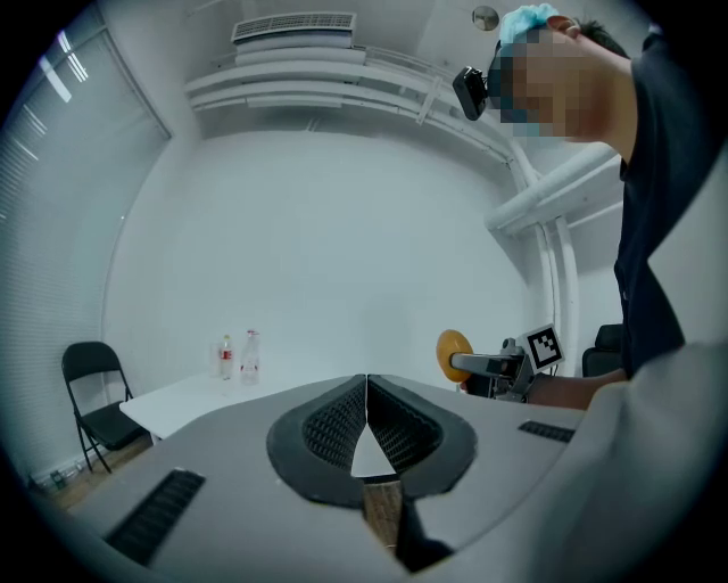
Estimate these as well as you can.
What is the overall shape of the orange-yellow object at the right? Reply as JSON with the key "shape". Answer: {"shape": "rounded oval"}
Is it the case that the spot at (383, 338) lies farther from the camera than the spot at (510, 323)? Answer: No.
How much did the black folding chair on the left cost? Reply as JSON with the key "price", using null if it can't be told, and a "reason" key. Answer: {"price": null, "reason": "The photo doesn't show what the chair cost, so I can't tell."}
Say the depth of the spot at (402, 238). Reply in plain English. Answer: Seen from the camera, the spot at (402, 238) lies at a depth of 112.0 cm.
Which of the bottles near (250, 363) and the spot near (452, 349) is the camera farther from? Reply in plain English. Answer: Out of the bottles near (250, 363) and the spot near (452, 349), the one further from the camera is the bottles.
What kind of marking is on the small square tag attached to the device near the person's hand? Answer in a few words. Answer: A black-and-white blocky marker pattern
